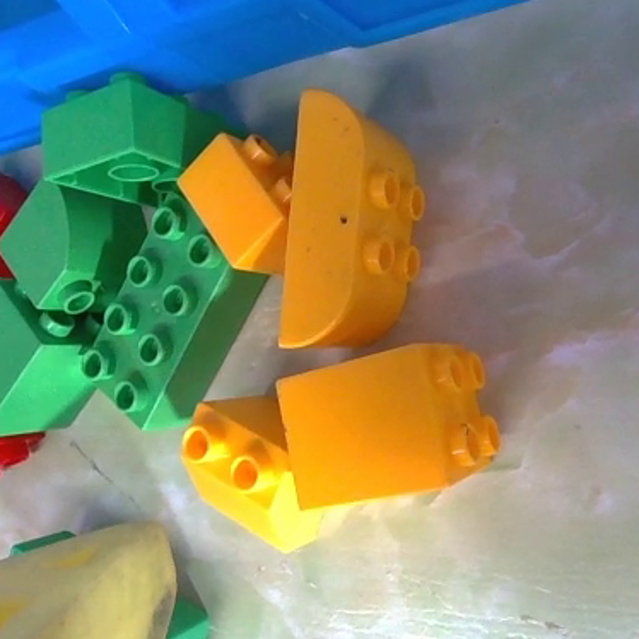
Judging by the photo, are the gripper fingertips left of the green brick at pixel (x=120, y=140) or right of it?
right
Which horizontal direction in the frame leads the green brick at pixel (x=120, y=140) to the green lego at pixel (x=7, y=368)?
left
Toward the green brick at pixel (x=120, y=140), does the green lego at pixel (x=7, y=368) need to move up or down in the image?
up
